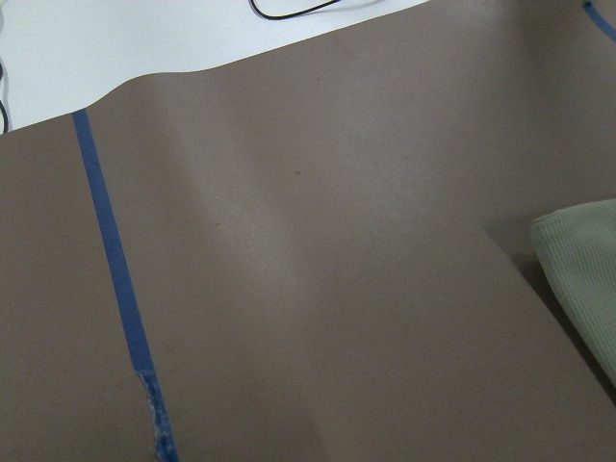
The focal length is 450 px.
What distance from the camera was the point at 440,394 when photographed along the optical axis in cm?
22.2

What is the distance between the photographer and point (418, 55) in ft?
1.12

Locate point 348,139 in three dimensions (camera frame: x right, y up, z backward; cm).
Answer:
(2.7, 6.4, -30.3)

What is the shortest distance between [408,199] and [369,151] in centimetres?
4.5

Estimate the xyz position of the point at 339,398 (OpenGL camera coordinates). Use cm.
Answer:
(1.5, -8.2, -22.3)

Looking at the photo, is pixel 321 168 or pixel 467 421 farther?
pixel 321 168

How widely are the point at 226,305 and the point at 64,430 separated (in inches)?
3.86

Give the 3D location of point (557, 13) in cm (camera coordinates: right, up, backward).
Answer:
(20.4, 18.0, -36.4)

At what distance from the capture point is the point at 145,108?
32.1cm

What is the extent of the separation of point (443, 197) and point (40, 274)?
9.60 inches

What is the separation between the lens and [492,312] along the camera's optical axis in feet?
0.79

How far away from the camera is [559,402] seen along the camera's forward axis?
218mm

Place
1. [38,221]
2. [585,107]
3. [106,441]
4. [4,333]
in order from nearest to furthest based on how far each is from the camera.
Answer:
[106,441] < [4,333] < [38,221] < [585,107]

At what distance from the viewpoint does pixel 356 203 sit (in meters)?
0.28

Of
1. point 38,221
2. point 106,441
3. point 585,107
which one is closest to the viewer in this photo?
point 106,441

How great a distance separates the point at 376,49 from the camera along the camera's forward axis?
346mm

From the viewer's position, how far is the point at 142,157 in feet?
0.98

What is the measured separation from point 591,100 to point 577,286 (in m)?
0.15

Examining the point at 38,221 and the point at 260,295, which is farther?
the point at 38,221

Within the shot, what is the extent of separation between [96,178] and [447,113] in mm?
241

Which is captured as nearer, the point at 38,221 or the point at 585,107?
the point at 38,221

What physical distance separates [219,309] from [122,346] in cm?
5.4

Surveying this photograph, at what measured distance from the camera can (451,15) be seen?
1.195 ft
